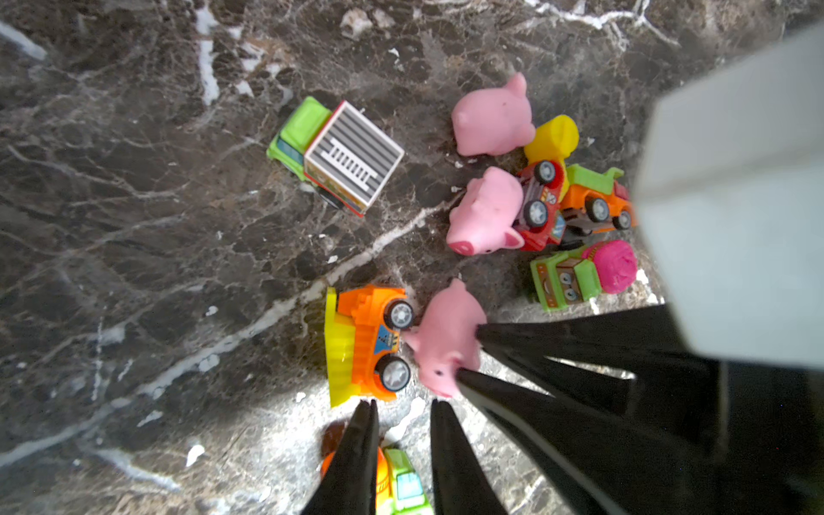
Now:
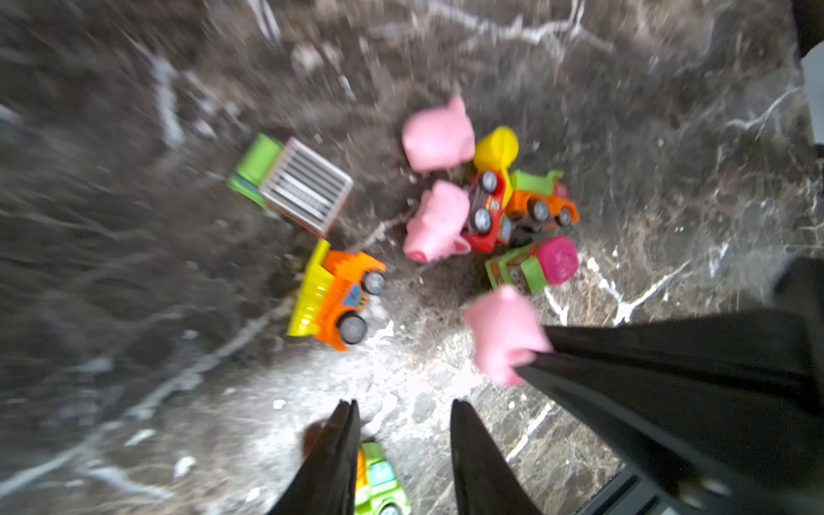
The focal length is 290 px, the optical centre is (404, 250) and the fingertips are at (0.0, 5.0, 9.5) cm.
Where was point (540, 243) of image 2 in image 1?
[595, 246]
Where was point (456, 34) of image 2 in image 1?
[514, 14]
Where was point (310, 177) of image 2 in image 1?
[359, 145]
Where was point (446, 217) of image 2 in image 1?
[499, 206]
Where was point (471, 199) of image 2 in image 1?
[524, 190]
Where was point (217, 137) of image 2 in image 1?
[257, 99]
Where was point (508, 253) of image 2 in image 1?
[556, 255]
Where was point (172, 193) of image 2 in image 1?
[204, 155]
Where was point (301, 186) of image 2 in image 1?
[349, 154]
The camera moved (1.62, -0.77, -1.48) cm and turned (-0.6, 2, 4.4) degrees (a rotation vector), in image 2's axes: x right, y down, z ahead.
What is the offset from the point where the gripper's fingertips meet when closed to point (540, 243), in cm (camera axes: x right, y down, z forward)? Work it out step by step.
Same point in image 1: (595, 246)
Lens distortion: small
Corrected for the turn = (595, 246) rotated by (0.6, -2, -4.4) degrees = (580, 229)
Parallax in x = 580 - 540 = 40 px
Pixels from centre = 580 - 404 = 176 px
Depth = (focal length * move right - pixels from centre * move ahead) / parallax = (290 * 1.62 - 176 * (-1.48)) / 40 = (469.8 - (-260.48)) / 40 = 730.28 / 40 = 18.3 cm
Right of the camera = (x - centre x) * depth / focal length = (540 - 404) * 18.3 / 290 = 8.6 cm
Down from the camera = (y - centre y) * depth / focal length = (243 - 250) * 18.3 / 290 = -0.4 cm
Offset = (right, down, depth) - fingertips = (8.6, -0.4, 18.3) - (0.0, 5.0, 9.5) = (8.6, -5.4, 8.8) cm
If I closed now, would that point be between the fingertips? no
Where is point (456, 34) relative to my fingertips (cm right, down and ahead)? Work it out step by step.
Same point in image 1: (514, 14)
Lens distortion: small
Corrected for the turn = (514, 14) rotated by (0.6, -2, -4.4) degrees = (485, 4)
Parallax in y = 4 - 34 = -30 px
Pixels from centre = 4 - 250 = -246 px
Depth = (focal length * move down - pixels from centre * move ahead) / parallax = (290 * (-0.77) - (-246) * (-1.48)) / (-30) = (-223.3 - 364.08) / (-30) = -587.38 / (-30) = 19.6 cm
Right of the camera ~ 3.5 cm
Down from the camera ~ -13.6 cm
Offset = (right, down, depth) - fingertips = (3.5, -13.6, 19.6) - (0.0, 5.0, 9.5) = (3.5, -18.6, 10.1) cm
If I closed now, would that point be between the fingertips? no
